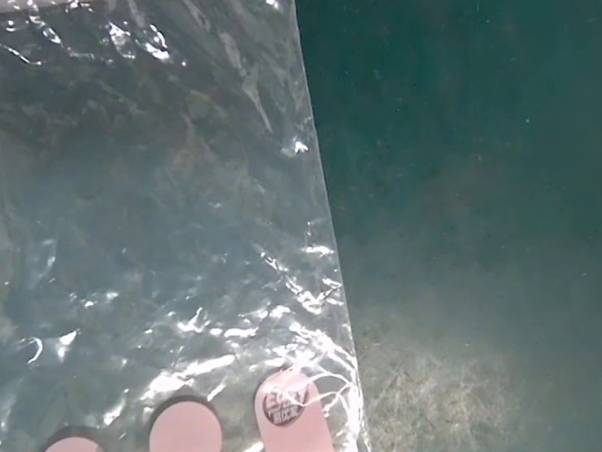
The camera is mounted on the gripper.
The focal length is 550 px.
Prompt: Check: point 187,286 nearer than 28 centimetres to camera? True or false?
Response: true

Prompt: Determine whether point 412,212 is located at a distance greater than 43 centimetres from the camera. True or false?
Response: false

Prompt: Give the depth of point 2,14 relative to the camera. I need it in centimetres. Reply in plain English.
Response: In this image, the depth of point 2,14 is roughly 18.0 centimetres.

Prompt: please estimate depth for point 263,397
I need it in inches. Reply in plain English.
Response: The camera is separated from point 263,397 by 8.3 inches.

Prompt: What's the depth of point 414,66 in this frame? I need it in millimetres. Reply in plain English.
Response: In this image, the depth of point 414,66 is roughly 211 millimetres.

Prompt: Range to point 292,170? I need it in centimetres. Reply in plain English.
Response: Measured from the camera, point 292,170 is 20.5 centimetres away.

